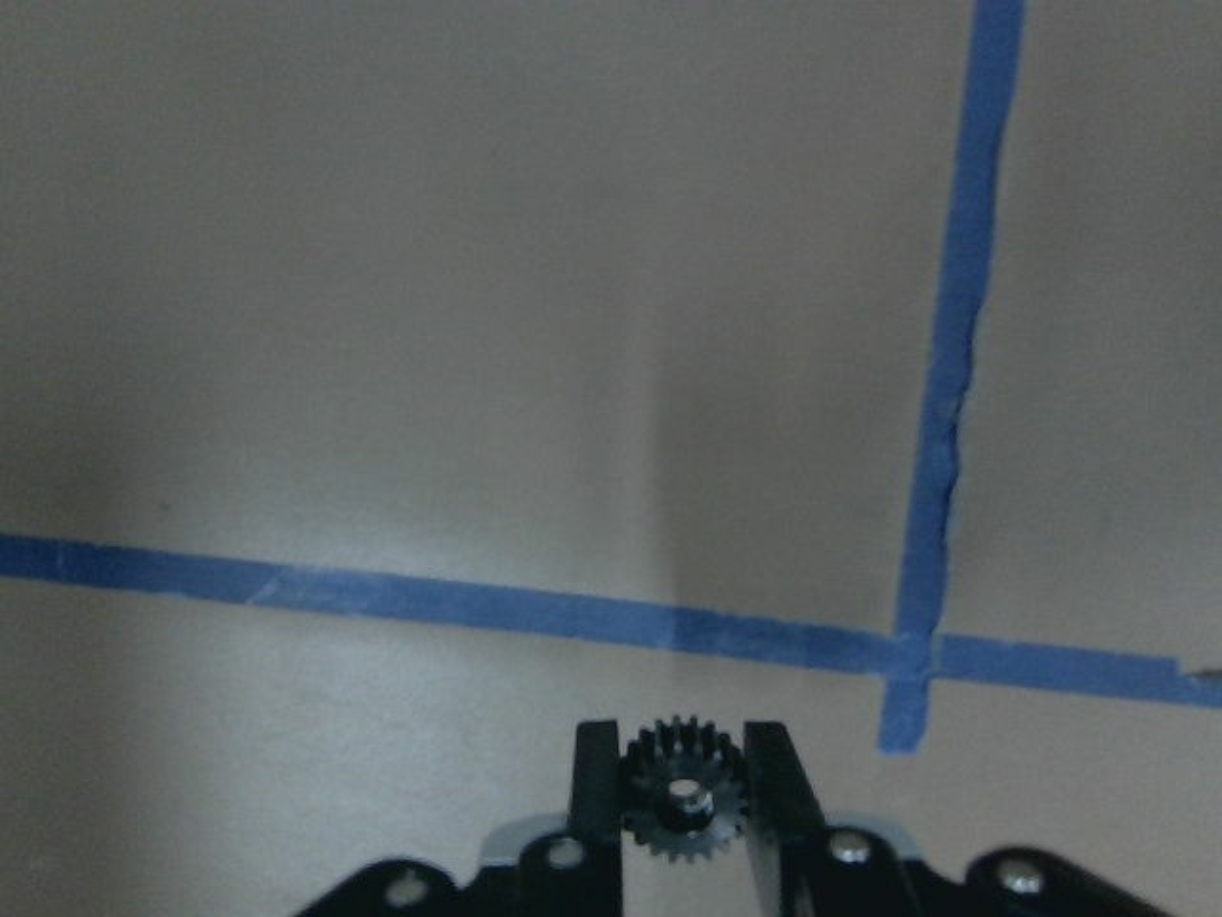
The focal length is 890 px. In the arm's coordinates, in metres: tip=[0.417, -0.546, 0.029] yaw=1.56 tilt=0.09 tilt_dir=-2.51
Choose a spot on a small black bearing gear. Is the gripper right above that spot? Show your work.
Small black bearing gear: at (684, 788)
Spot straight below the gripper: (680, 778)
Error right in the image ~ 0.001 m
Error up in the image ~ 0.005 m
Image right, in the arm's axes = (cos(yaw), sin(yaw)) = (cos(1.56), sin(1.56)) = (0.011, 1.000)
Image up, in the arm's axes = (-sin(yaw), cos(yaw)) = (-1.000, 0.011)
Move = error right * image right + error up * image up = 0.001 * (0.011, 1.000) + 0.005 * (-1.000, 0.011) = (-0.005, 0.001) m
New position = tip + move = (0.417, -0.546) + (-0.005, 0.001) = (0.412, -0.545) m
Distance to move = sqrt((-0.005)**2 + 0.001**2) = 0.005 m
Lined up (within 0.02 m)? 0.005 < 0.02, so yes
